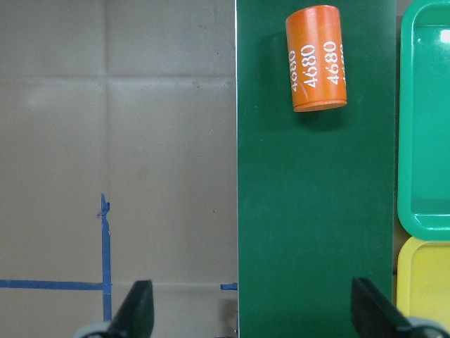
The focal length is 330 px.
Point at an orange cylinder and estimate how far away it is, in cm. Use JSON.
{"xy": [313, 27], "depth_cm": 27.0}
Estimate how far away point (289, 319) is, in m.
0.32
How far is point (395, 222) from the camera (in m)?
0.38
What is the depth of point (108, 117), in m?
0.39
